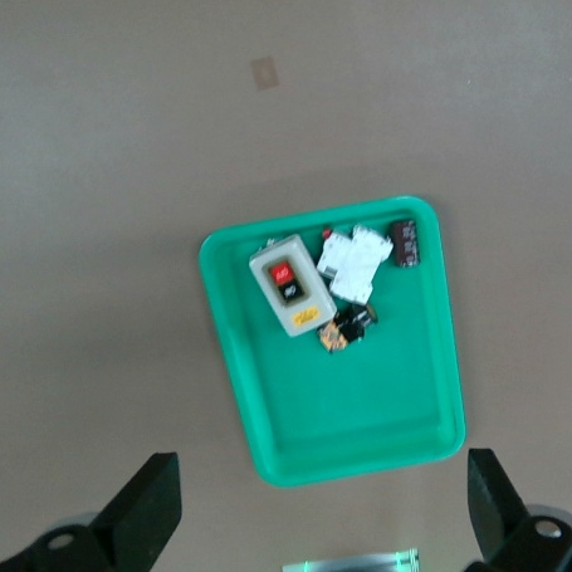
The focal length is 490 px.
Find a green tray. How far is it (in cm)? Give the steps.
Pixel: (330, 407)
Edge pixels: (225, 363), (451, 322)
Size in pixels = √((451 - 225)² + (363 - 322)²) = 230 px
Real size ≈ 26.7 cm
Depth = focal length · real size / size in pixels = 490 · 26.7 / 230 = 56.9 cm
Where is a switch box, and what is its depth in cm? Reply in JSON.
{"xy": [287, 289], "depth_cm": 51.8}
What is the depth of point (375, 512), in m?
0.660
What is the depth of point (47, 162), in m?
0.519
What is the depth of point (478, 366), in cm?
60.6
